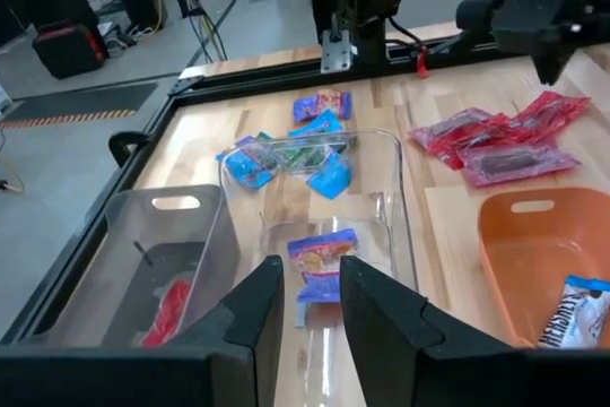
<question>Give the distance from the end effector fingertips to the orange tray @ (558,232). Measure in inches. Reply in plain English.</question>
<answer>It's 12.6 inches.</answer>
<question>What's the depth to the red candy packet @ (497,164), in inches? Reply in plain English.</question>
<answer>Looks like 16.1 inches.</answer>
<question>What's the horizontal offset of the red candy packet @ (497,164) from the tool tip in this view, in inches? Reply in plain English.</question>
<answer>Close to 9.3 inches right.</answer>
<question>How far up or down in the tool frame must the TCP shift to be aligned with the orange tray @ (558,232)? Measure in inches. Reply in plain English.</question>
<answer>It's 3.0 inches down.</answer>
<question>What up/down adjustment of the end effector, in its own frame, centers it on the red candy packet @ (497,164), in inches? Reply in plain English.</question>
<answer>The gripper should go 1.5 inches down.</answer>
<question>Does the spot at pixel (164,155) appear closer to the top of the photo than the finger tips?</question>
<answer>Yes.</answer>
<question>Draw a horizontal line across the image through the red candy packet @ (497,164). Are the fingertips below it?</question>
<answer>Yes.</answer>
